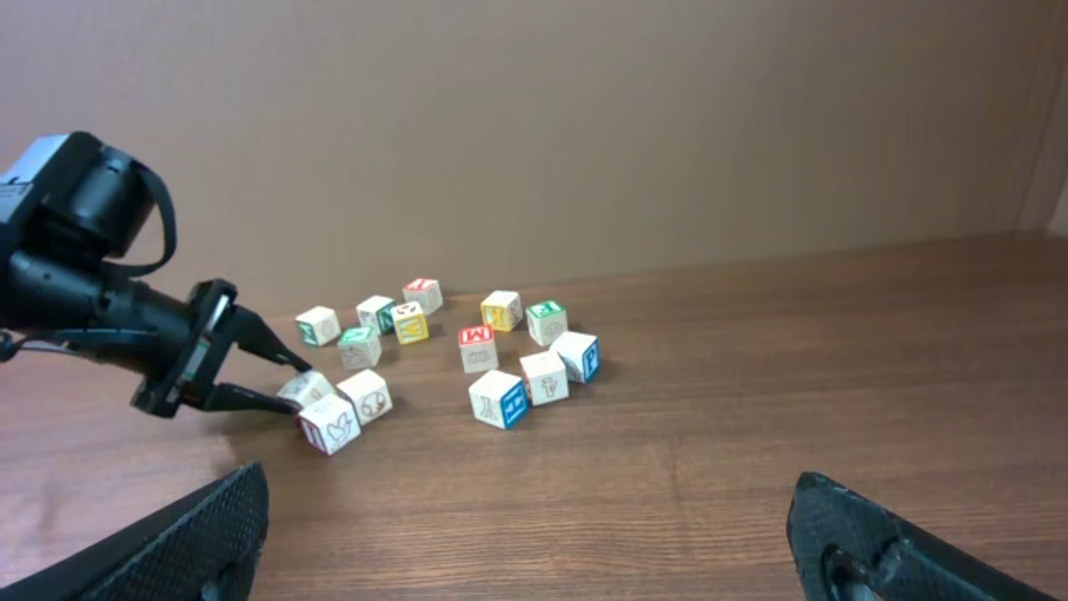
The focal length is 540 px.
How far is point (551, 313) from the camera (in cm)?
50.5
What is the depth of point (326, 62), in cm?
54.1
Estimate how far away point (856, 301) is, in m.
0.506
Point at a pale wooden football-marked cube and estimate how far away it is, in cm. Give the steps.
Location: (498, 391)
Edges: (471, 399), (526, 399)
Span in the image = 526 - 471 = 55 px
Real span ≈ 4.2 cm
Distance = focal length · real span / span in the image = 540 · 4.2 / 55 = 41.2 cm
